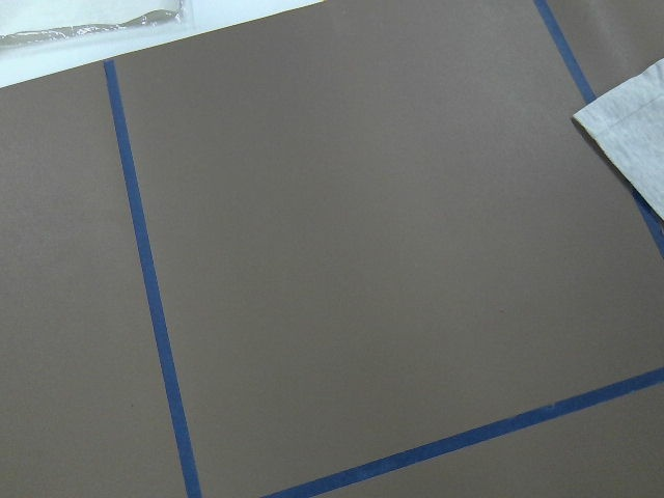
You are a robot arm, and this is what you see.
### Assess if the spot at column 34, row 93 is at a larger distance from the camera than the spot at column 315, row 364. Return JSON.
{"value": true}

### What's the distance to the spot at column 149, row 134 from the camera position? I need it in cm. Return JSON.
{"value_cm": 42.4}

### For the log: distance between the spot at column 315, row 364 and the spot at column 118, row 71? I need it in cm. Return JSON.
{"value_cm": 32.0}

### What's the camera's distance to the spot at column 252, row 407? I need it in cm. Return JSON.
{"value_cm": 36.2}

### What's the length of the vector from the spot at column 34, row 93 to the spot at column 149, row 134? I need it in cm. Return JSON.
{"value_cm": 11.9}

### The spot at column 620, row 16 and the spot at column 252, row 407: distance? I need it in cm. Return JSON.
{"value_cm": 47.7}

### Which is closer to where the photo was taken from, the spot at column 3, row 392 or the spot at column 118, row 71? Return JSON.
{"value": "spot at column 3, row 392"}

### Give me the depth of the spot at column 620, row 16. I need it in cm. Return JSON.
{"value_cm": 44.6}

